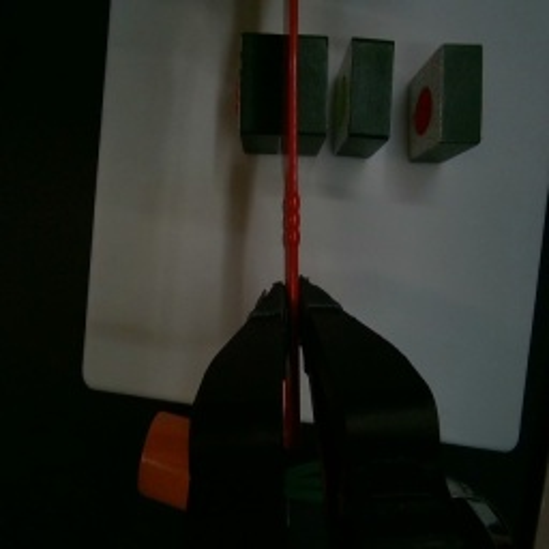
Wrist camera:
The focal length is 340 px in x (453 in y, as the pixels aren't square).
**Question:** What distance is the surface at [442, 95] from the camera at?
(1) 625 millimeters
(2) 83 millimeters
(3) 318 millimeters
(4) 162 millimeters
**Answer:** 4

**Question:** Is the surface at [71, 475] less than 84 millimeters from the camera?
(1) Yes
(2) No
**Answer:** 2

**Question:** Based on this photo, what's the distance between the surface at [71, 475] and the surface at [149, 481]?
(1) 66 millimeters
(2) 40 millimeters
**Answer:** 1

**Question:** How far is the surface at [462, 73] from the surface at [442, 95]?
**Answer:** 12 millimeters

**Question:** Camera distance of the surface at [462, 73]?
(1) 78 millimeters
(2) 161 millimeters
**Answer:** 2

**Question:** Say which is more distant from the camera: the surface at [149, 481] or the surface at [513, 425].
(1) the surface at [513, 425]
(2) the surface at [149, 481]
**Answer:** 1

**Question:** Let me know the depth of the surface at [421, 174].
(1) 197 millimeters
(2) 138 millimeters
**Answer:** 1

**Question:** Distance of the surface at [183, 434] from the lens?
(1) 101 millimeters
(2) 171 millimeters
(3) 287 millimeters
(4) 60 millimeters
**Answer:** 2

